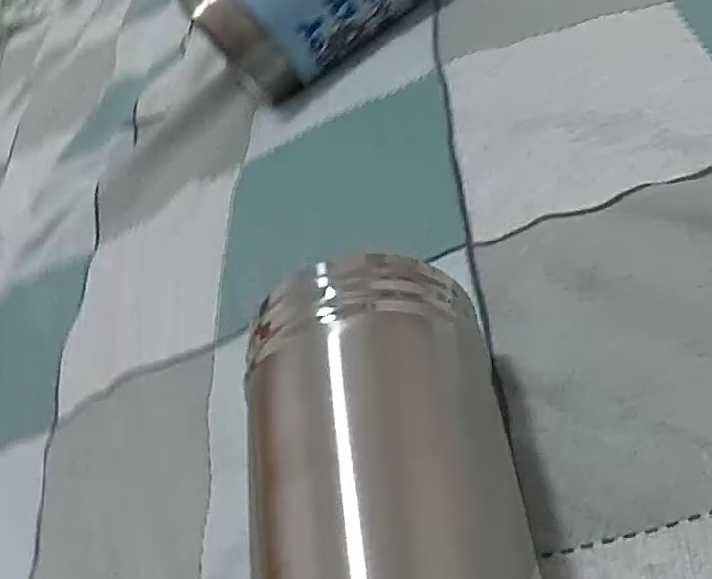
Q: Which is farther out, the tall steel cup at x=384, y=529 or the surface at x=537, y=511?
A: The surface at x=537, y=511 sits farther back.
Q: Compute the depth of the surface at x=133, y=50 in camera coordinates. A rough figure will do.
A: Looks like 0.54 meters.
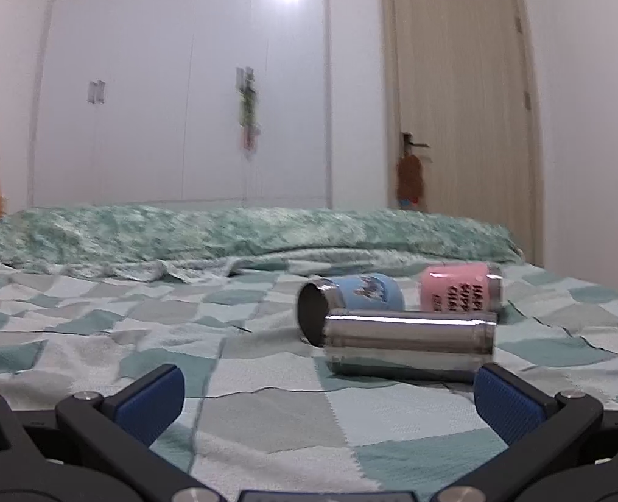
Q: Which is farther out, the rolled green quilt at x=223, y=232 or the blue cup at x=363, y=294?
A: The rolled green quilt sits farther back.
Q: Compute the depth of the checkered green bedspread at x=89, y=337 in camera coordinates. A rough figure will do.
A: Looks like 0.44 meters.
